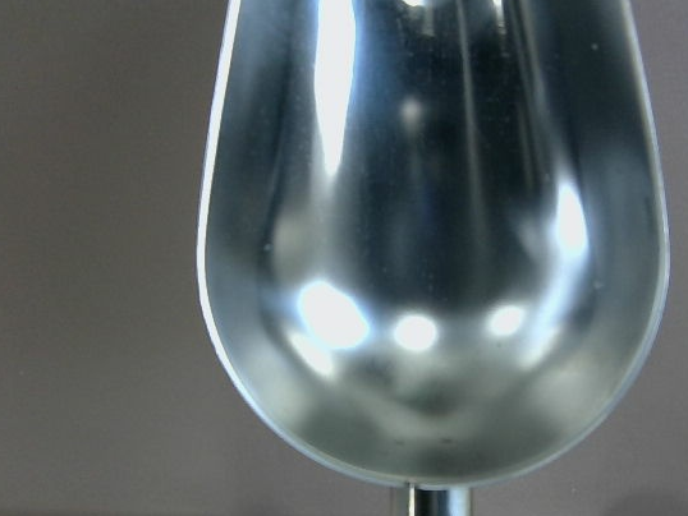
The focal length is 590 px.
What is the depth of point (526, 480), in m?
0.263
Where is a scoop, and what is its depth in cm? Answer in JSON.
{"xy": [434, 235], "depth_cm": 15.3}
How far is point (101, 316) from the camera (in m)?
0.237
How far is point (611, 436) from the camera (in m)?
0.253
